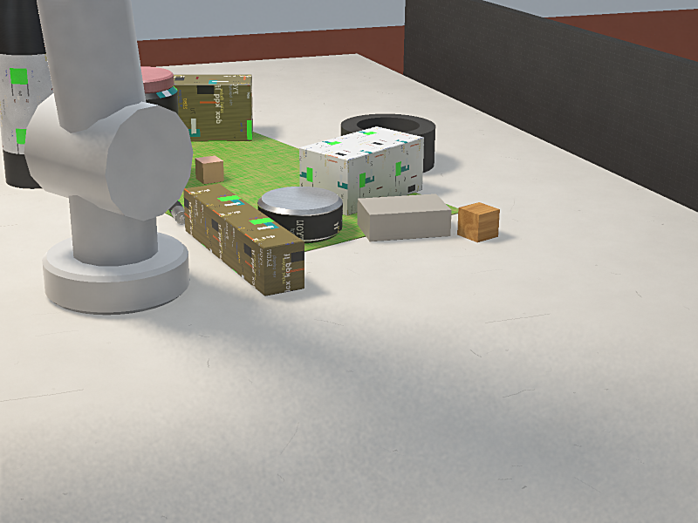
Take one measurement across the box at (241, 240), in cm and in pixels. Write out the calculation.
Physical size ~ 5.7 cm
Edge pixels: (226, 264), (261, 213)
Apparent size = sqrt((261 - 226)**2 + (264 - 213)**2) = 62 px
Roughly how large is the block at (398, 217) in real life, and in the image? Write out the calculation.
Physical size ~ 9.4 cm
Edge pixels: (357, 220), (450, 214)
Apparent size = sqrt((450 - 357)**2 + (220 - 214)**2) = 93 px
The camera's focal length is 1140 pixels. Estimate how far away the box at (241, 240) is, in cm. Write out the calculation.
Distance from the camera = focal length * physical size / apparent size = 1140 * 5.7 / 62 = 104.8 cm
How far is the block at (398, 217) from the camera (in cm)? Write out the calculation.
Distance from the camera = focal length * physical size / apparent size = 1140 * 9.4 / 93 = 115.2 cm
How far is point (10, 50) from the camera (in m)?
1.225
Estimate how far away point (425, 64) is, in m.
2.028
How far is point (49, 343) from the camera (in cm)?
90.2
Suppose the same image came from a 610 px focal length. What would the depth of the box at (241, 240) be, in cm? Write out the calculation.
Distance from the camera = focal length * physical size / apparent size = 610 * 5.7 / 62 = 56.1 cm
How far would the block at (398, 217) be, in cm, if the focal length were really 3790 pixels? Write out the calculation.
Distance from the camera = focal length * physical size / apparent size = 3790 * 9.4 / 93 = 383.1 cm
